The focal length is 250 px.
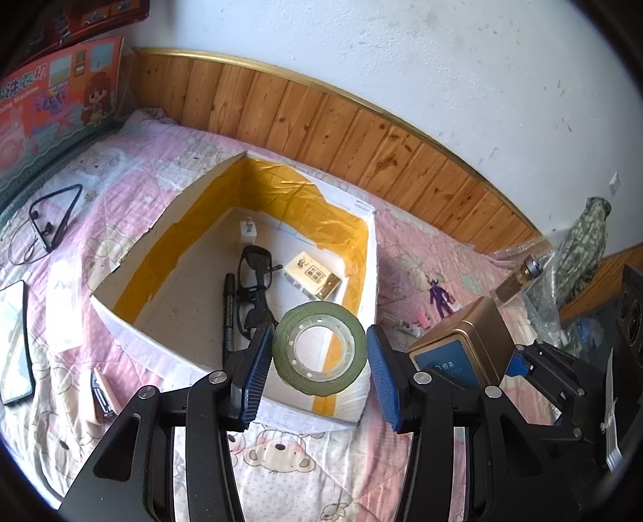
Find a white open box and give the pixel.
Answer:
(132, 333)

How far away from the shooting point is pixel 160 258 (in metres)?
0.223

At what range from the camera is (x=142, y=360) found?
0.612ft

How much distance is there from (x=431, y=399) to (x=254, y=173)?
0.359 m

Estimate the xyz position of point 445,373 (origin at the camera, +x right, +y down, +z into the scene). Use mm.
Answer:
(71, 60, 116)

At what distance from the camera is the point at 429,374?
77 mm

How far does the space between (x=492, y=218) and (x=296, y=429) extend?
78.8 cm

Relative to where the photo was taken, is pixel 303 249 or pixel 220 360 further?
pixel 303 249

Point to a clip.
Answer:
(102,395)

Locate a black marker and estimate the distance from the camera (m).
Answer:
[229, 317], 0.266 m

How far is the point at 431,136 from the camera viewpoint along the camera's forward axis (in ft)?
1.683

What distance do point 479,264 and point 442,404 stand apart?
789 millimetres

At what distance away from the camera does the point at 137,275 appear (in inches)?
7.24

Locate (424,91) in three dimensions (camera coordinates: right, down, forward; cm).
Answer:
(24.8, -40.7, 43.3)

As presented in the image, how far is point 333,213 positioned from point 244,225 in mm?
133

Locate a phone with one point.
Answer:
(14, 341)

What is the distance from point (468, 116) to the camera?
0.451m

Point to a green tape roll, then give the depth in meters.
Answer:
[320, 349], 0.303 meters

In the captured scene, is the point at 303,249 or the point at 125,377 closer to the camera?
the point at 125,377

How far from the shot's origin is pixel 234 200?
378 mm

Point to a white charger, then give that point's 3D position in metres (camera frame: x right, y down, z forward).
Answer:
(248, 231), at (-0.095, -0.047, 0.325)

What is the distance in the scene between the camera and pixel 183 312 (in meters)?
0.257

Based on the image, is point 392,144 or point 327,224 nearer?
point 327,224
